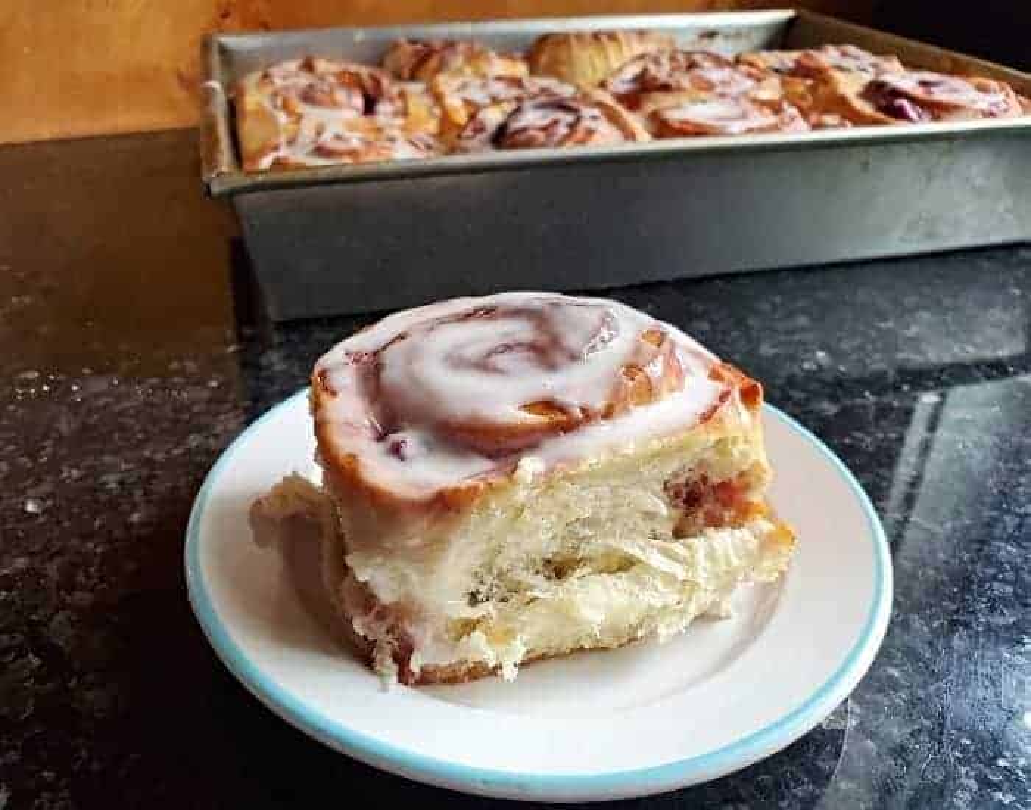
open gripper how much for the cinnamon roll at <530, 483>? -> roughly 7.8 cm
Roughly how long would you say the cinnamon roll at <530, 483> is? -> roughly 11.2 cm
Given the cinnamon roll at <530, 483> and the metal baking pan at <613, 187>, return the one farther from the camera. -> the metal baking pan
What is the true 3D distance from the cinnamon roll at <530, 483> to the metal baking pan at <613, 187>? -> roughly 19.7 cm
